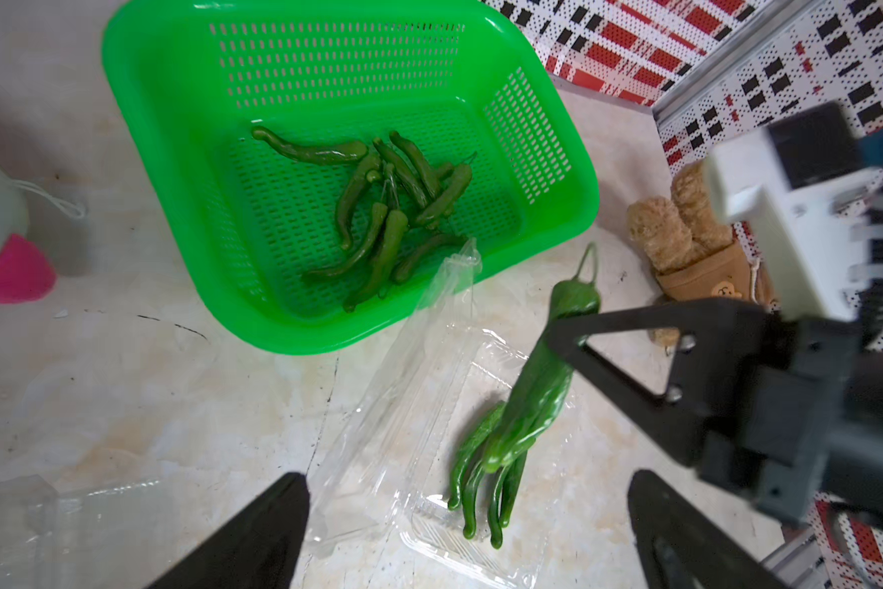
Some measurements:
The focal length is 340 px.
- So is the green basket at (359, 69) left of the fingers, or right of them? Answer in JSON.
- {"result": "left"}
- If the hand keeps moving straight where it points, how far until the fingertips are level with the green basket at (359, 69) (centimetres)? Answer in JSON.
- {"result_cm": 35.0}
